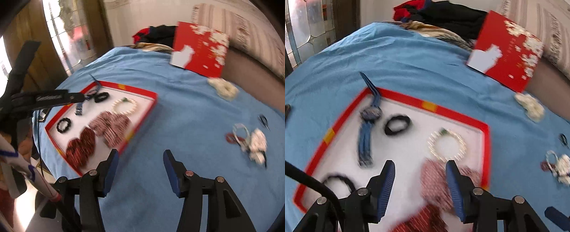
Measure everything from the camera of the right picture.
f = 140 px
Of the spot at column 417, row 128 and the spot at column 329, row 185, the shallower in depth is the spot at column 329, row 185.
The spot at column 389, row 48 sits 45.0cm from the camera.
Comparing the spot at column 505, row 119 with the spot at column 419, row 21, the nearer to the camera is the spot at column 505, row 119.
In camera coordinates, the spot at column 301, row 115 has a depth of 22.1cm.
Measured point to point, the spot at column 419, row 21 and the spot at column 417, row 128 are 57.0cm apart.
